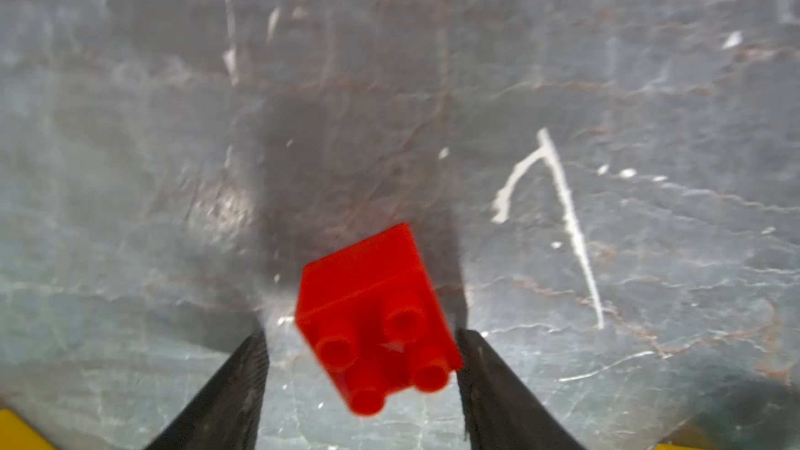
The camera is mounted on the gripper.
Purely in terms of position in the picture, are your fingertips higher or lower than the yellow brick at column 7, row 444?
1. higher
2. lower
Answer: 1
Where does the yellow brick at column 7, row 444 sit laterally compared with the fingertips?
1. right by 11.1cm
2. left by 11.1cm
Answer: 2
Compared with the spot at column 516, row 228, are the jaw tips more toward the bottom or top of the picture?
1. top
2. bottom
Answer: 2
